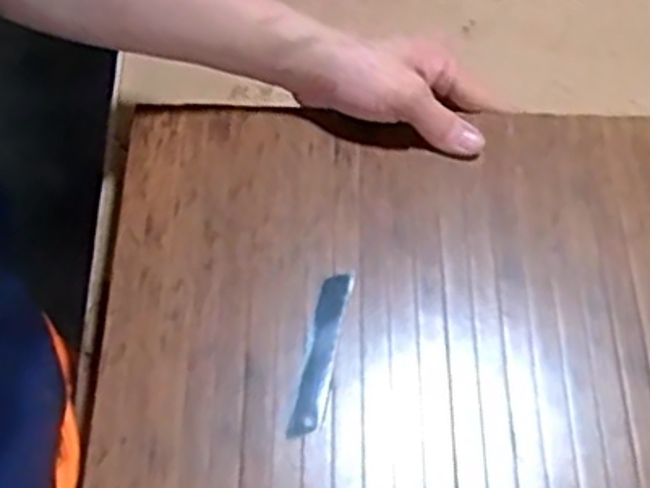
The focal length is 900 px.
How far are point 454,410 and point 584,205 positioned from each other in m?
0.156

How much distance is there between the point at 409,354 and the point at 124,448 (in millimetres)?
159

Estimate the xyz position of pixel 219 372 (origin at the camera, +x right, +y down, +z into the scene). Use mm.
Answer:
(-56, 68, 481)

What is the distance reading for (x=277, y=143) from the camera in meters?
0.553

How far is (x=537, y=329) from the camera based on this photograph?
49.9 cm

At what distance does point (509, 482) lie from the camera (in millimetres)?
459

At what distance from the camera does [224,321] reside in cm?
49.5

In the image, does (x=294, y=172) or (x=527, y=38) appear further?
(x=527, y=38)

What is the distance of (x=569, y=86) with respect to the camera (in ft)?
2.173

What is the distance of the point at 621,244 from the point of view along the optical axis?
1.736ft

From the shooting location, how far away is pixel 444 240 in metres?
0.527

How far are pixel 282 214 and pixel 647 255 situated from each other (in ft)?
0.699

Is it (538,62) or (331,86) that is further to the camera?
(538,62)

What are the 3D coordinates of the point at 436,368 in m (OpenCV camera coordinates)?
(0.060, 0.067, 0.488)

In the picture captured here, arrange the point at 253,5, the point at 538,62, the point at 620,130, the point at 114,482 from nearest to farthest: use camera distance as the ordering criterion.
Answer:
the point at 114,482 → the point at 253,5 → the point at 620,130 → the point at 538,62

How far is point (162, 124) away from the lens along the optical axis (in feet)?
1.835

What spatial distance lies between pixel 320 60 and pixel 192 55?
74 mm

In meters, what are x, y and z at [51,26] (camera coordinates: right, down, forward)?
(-0.152, -0.120, 0.504)

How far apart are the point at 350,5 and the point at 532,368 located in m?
0.335

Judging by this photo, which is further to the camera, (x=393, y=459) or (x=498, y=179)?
(x=498, y=179)

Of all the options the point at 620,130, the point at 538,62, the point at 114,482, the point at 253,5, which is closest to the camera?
the point at 114,482

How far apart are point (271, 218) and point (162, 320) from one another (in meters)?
0.088

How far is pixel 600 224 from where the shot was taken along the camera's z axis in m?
0.537
